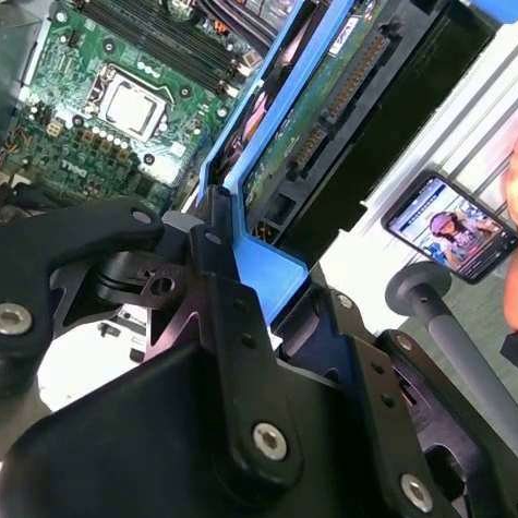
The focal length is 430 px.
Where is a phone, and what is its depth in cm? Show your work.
Pixel: (436, 218)
Edges: (431, 258), (475, 200)
Size in the image = sqrt((475 - 431)**2 + (258 - 200)**2) = 73 px
Real size ~ 7.9 cm
Distance from the camera = focal length * real size / size in the image = 430 * 7.9 / 73 = 46.5 cm
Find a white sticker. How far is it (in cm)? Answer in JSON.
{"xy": [177, 149], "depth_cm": 42.3}
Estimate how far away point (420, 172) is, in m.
0.461
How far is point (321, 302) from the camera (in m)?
0.125
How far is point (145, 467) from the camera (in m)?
0.060
